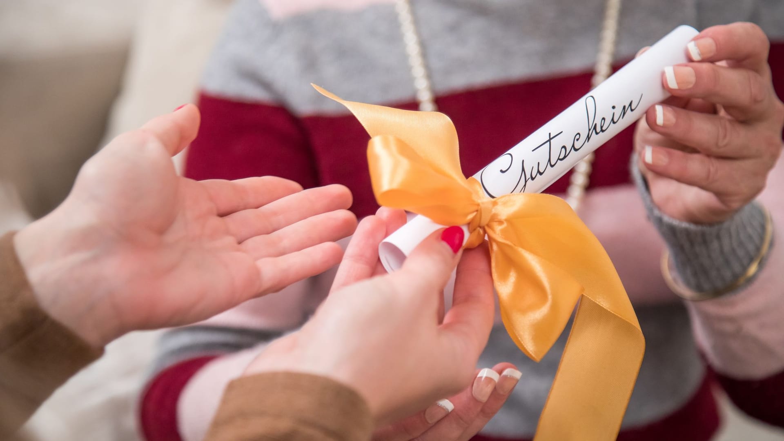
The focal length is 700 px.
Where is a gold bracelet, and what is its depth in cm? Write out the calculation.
Location: (731, 286)
Endpoints: (673, 291), (772, 241)
Size in pixels = √((772 − 673)² + (291 − 241)²) = 111 px
Real size ≈ 7.4 cm
Depth = focal length × real size / size in pixels = 700 × 7.4 / 111 = 46.7 cm
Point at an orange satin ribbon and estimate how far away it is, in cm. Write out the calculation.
Location: (521, 268)
Endpoints: (314, 85), (628, 399)
Size in pixels = √((628 − 314)² + (399 − 85)²) = 444 px
Real size ≈ 23.4 cm
Depth = focal length × real size / size in pixels = 700 × 23.4 / 444 = 36.9 cm
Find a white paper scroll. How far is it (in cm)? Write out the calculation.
Location: (564, 136)
Endpoints: (383, 263), (696, 33)
Size in pixels = √((696 − 383)² + (263 − 33)²) = 388 px
Real size ≈ 20.8 cm
Depth = focal length × real size / size in pixels = 700 × 20.8 / 388 = 37.5 cm
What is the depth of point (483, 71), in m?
0.525
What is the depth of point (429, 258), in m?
0.329
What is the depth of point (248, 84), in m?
0.537
